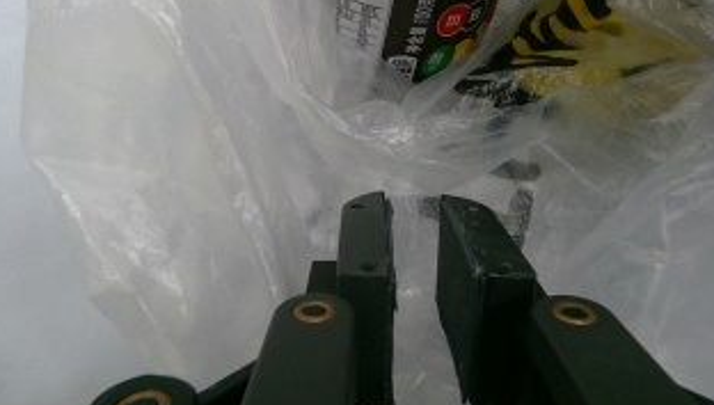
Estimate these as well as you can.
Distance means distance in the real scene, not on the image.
Between the spot at (323, 67) and the spot at (110, 8), how far is it?
6.3 cm
What's nearer the camera in this picture, the spot at (703, 278) or the spot at (145, 367)?
the spot at (145, 367)
Depth of the spot at (305, 236) from the viewer?
10.9 cm
Report the depth value at the spot at (147, 37).
13.7 cm
How far is the spot at (323, 67) from me, looking through this camera?
13.7 cm
Report the point-to-point distance between the spot at (145, 367) and the spot at (703, 278).
13.0 cm
